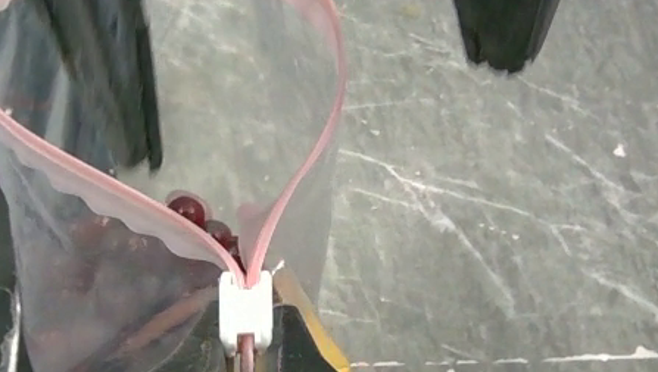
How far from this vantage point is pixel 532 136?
0.58 metres

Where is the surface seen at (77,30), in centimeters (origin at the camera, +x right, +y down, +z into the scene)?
(-3.5, -2.2, 8.8)

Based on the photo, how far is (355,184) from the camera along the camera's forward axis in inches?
20.76

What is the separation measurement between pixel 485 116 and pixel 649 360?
24.1 centimetres

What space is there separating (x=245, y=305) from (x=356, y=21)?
500mm

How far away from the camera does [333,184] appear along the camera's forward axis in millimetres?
524

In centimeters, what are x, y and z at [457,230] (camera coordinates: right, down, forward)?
(10.3, 3.7, 53.0)

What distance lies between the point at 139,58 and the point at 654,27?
0.67m

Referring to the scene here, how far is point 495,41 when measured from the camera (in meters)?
0.14

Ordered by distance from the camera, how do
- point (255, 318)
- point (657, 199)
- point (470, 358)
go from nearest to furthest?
point (255, 318), point (470, 358), point (657, 199)

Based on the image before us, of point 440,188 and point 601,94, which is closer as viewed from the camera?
point 440,188

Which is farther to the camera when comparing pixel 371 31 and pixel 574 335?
pixel 371 31

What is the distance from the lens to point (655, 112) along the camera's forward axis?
2.007 ft

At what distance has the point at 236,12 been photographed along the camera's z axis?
56.6 cm

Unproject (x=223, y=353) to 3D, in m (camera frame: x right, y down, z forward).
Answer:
(-0.018, 0.029, 0.107)

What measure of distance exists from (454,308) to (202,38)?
307 mm

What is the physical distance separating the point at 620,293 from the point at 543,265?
68 millimetres

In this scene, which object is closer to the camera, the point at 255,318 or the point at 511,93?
the point at 255,318

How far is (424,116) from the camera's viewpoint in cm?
56.4

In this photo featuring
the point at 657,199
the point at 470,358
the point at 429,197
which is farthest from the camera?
the point at 657,199

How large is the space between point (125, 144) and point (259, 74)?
18.10 inches

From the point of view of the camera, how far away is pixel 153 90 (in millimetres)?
92

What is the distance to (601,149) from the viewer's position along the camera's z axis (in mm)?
586
